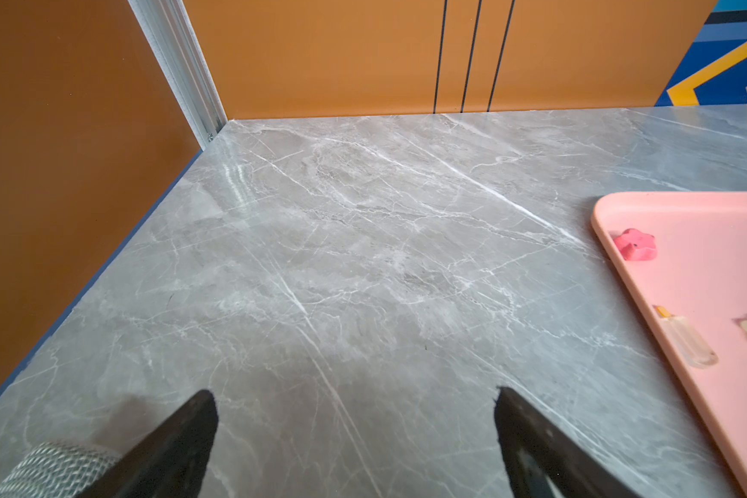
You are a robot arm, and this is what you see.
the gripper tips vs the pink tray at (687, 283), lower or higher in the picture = lower
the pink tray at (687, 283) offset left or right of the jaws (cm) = 21.4 right
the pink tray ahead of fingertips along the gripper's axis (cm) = 9.2
